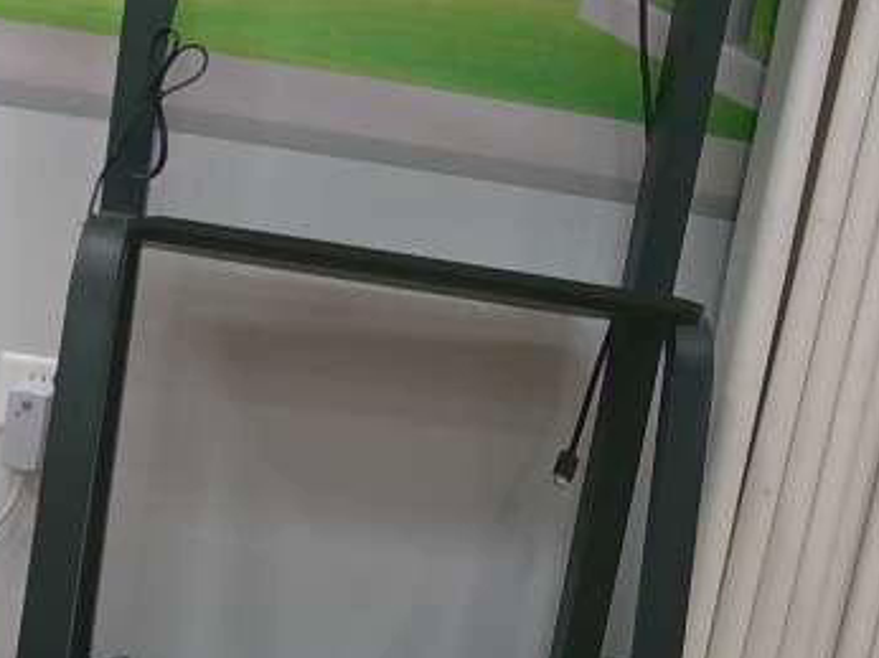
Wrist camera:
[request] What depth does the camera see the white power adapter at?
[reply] Approx. 104.6 centimetres
